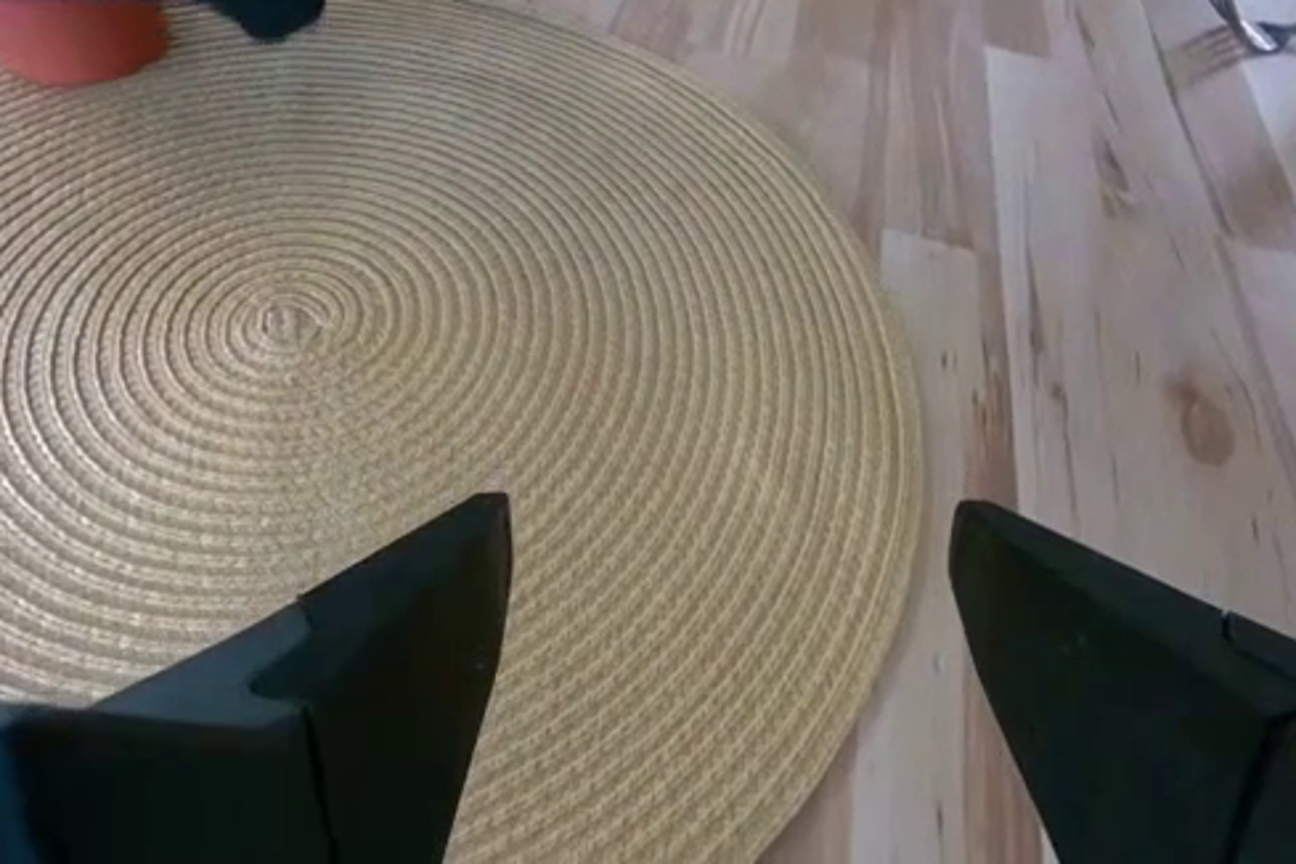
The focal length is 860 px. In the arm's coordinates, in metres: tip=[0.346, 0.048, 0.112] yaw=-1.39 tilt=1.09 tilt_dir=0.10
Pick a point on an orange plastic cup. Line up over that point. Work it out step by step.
Orange plastic cup: pixel (67, 41)
Where the gripper would land: (653, 806)
Gap right in the picture: about -0.206 m
Gap up in the picture: about 0.223 m
Picture right, in the arm's axes = (cos(yaw), sin(yaw)) = (cos(-1.39), sin(-1.39)) = (0.180, -0.984)
Picture up, in the arm's axes = (-sin(yaw), cos(yaw)) = (0.984, 0.180)
Move = gap right * picture right + gap up * picture up = -0.206 * (0.180, -0.984) + 0.223 * (0.984, 0.180) = (0.182, 0.243) m
New position = tip + move = (0.346, 0.048) + (0.182, 0.243) = (0.528, 0.291) m
Length of the move = sqrt(0.182^2 + 0.243^2) = 0.304 m
Lined up to begin with (within 0.02 m)? 0.304 >= 0.02, so no
